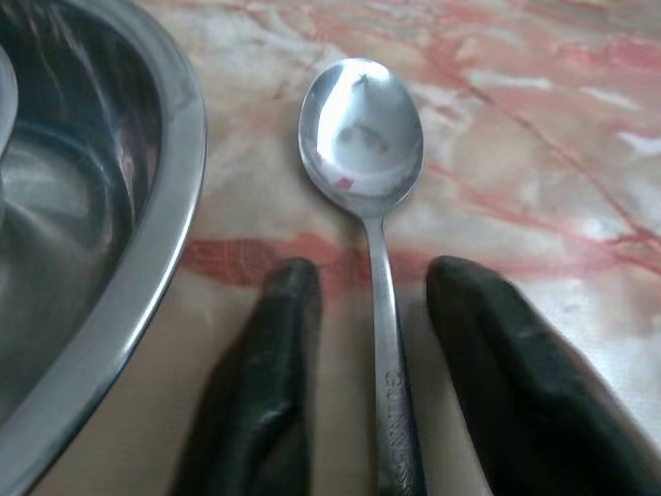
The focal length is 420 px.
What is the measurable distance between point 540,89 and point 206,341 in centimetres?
16.5

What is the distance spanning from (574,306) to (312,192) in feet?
0.268

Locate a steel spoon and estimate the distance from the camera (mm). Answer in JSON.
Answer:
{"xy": [362, 124], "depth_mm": 140}

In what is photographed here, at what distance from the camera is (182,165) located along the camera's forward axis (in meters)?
0.075

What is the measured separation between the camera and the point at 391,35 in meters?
0.197

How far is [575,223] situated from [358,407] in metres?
0.092

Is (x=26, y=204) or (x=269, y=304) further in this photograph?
(x=26, y=204)

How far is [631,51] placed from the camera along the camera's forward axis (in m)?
0.198

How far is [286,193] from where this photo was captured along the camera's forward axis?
0.130m

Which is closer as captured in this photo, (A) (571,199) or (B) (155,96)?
(B) (155,96)

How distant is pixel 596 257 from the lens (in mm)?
124

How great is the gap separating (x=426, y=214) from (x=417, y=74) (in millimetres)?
80

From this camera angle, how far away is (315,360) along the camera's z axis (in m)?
0.083

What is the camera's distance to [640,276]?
0.121m

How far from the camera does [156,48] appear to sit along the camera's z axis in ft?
0.314

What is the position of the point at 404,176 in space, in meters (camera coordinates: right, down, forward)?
(0.023, -0.022, 0.135)

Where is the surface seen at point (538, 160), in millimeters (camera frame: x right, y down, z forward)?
(73, -30, 149)
